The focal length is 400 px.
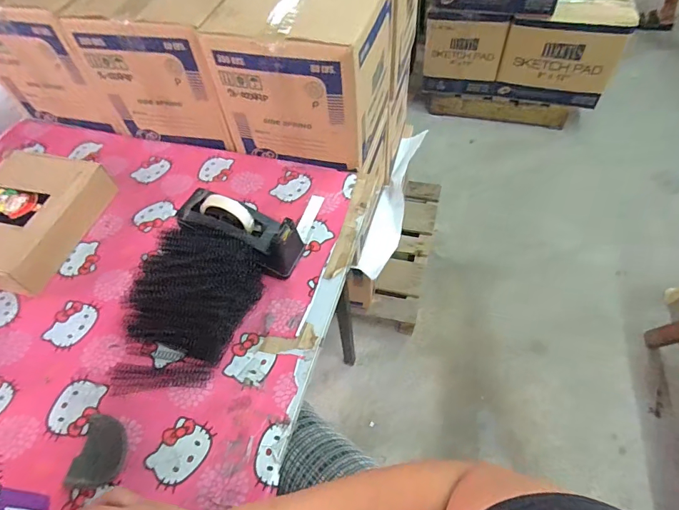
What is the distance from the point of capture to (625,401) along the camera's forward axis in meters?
1.21

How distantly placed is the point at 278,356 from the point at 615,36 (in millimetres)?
1755

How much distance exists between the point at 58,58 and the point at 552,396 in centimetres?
157.2

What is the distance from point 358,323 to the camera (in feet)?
4.46

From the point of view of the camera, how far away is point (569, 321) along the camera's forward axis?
1.40 metres

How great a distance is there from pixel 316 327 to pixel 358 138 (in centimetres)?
38.4

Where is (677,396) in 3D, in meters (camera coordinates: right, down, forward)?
(1.043, 0.438, 1.197)

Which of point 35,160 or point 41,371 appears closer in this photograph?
point 41,371

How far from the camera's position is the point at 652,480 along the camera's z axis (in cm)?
111.6

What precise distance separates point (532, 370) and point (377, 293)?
22.59 inches

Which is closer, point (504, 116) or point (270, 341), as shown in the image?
point (270, 341)

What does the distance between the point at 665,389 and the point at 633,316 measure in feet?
0.83

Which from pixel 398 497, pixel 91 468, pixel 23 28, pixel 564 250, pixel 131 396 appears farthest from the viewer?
pixel 564 250

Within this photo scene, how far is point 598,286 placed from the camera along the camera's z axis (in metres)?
1.50

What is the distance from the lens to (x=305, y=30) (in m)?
0.67

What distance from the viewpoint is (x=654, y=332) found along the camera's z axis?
1268 millimetres

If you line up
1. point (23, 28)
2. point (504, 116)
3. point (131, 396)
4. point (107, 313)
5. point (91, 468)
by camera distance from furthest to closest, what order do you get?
point (504, 116), point (23, 28), point (107, 313), point (131, 396), point (91, 468)

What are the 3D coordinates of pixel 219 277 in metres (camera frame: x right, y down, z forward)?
(-0.189, 0.037, 0.638)

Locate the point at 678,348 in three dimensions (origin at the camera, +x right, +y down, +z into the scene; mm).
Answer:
(1062, 296, 1222)

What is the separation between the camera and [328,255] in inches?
28.51

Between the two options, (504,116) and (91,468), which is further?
(504,116)

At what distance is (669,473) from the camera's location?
1.09m

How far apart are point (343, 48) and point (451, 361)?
101.6cm
